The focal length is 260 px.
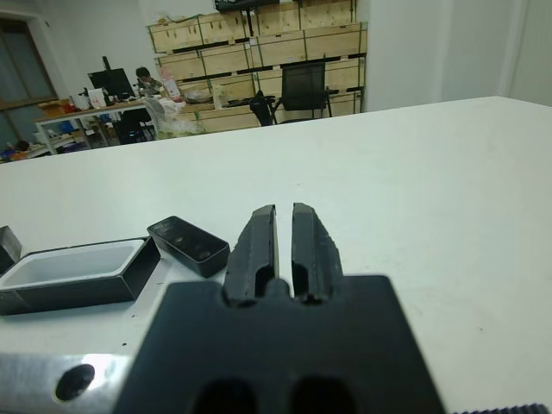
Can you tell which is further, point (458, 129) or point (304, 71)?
point (304, 71)

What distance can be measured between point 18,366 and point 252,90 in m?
2.721

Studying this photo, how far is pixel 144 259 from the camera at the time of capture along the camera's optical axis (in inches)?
7.49

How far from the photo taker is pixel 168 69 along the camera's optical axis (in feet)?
7.935

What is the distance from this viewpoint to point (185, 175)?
1.314ft

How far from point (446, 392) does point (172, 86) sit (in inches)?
115.03

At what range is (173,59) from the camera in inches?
93.62

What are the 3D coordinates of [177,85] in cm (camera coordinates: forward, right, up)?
(244.0, -102.9, 129.4)

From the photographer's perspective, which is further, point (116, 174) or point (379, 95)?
point (379, 95)

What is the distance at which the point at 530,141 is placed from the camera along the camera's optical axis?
1.076ft

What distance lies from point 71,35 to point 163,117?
2.620 metres

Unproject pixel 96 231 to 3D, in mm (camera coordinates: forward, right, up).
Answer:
(275, -203, -11)

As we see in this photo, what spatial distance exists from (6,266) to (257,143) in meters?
0.403

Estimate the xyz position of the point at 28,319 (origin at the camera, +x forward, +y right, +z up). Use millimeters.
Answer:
(170, -176, -67)

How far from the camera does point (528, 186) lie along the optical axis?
0.768 feet

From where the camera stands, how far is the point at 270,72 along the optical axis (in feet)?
7.880

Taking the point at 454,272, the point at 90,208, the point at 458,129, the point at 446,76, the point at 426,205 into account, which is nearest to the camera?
the point at 454,272

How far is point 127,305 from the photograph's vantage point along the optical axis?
17.1cm

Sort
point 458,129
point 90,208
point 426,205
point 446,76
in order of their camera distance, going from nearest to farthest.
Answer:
point 426,205 < point 90,208 < point 458,129 < point 446,76

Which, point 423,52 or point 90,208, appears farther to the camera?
point 423,52

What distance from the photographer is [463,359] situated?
4.49 inches

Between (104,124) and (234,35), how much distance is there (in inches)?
81.80

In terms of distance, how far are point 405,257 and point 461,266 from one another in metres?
0.032
